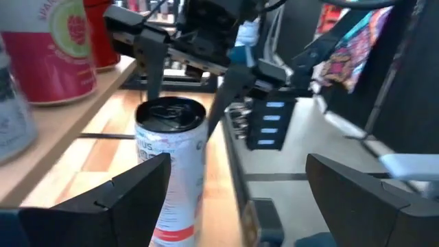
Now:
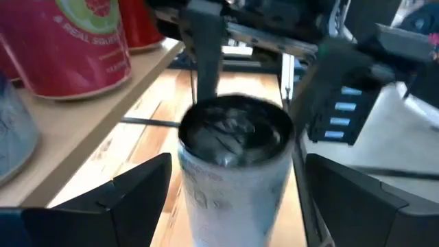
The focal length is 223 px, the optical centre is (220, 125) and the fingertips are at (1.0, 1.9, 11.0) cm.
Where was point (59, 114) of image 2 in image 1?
[45, 115]
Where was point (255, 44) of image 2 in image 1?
[188, 64]
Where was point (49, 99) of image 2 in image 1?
[35, 104]
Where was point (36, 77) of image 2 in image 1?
[27, 86]
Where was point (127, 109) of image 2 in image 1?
[93, 116]
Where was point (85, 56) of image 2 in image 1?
[64, 72]
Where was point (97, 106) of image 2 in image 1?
[72, 110]
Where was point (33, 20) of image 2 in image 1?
[32, 46]
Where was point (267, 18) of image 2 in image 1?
[196, 48]
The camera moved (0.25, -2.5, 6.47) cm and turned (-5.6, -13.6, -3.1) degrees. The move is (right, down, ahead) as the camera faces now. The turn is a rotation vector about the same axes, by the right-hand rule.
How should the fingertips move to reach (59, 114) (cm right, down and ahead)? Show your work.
Same point in image 1: (45, 115)
Lens distortion: small
Corrected for the turn = (45, 115) rotated by (5.6, 13.6, 3.1) degrees = (118, 89)
Parallax in x = 118 - 59 = 59 px
Pixels from centre = 118 - 220 = -102 px
Depth = (focal length · move right - pixels from centre · move ahead) / parallax = (223 · 0.25 - (-102) · 6.47) / 59 = (55.75 - (-659.94)) / 59 = 715.69 / 59 = 12.1 cm
Right of the camera ≈ -8.9 cm
Down from the camera ≈ -0.6 cm
Offset = (right, down, depth) - fingertips = (-8.9, -0.6, 12.1) - (1.0, 1.9, 11.0) = (-9.9, -2.5, 1.1) cm
Would the fingertips close on that exact spot? no
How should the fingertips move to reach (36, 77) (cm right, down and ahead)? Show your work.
Same point in image 1: (27, 86)
Lens distortion: small
Corrected for the turn = (27, 86) rotated by (5.6, 13.6, 3.1) degrees = (105, 63)
Parallax in x = 105 - 36 = 69 px
Pixels from centre = 105 - 220 = -115 px
Depth = (focal length · move right - pixels from centre · move ahead) / parallax = (223 · 0.25 - (-115) · 6.47) / 69 = (55.75 - (-744.05)) / 69 = 799.8 / 69 = 11.6 cm
Right of the camera = (x - centre x) · depth / focal length = (36 - 220) · 11.6 / 223 = -9.6 cm
Down from the camera = (y - centre y) · depth / focal length = (77 - 125) · 11.6 / 223 = -2.5 cm
Offset = (right, down, depth) - fingertips = (-9.6, -2.5, 11.6) - (1.0, 1.9, 11.0) = (-10.6, -4.4, 0.6) cm
Would the fingertips close on that exact spot? no
